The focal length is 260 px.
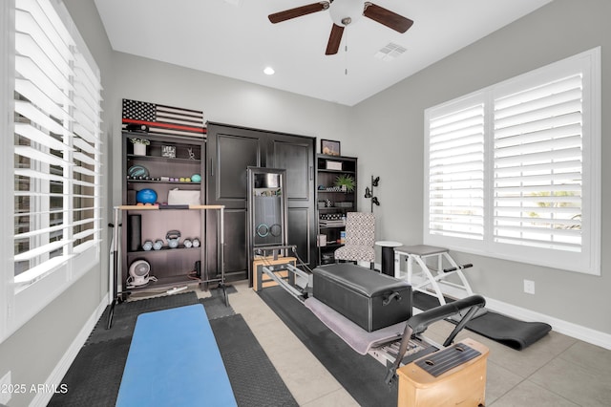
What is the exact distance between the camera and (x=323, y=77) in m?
4.12

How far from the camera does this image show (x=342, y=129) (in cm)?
522

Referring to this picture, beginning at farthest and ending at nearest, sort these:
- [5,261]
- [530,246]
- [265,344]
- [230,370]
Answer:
[530,246] > [265,344] > [230,370] > [5,261]

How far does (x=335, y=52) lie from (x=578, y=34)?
2.24 m

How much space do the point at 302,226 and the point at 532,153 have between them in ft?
10.4

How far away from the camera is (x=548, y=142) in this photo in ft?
8.27

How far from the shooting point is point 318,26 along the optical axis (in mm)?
2902

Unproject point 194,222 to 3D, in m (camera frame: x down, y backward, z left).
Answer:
(0.27, -3.77, 1.64)

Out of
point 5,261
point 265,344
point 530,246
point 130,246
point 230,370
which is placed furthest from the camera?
point 130,246

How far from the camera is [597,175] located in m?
2.22

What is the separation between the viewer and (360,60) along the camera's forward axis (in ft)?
11.8

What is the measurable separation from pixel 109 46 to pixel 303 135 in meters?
2.93

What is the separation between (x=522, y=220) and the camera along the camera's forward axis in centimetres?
268

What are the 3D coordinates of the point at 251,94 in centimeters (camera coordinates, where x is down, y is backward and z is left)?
(-183, -426, 90)

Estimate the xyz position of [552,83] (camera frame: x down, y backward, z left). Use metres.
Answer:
(-1.18, -2.50, -2.42)

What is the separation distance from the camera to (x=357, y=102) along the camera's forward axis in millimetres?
5141

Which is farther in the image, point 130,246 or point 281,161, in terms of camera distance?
point 281,161

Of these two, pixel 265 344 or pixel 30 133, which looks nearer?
pixel 30 133

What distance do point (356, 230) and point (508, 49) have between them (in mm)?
3037

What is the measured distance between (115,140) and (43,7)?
6.91 feet

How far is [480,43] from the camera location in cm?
311

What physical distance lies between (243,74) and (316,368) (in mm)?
3981

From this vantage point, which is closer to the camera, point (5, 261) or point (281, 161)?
point (5, 261)
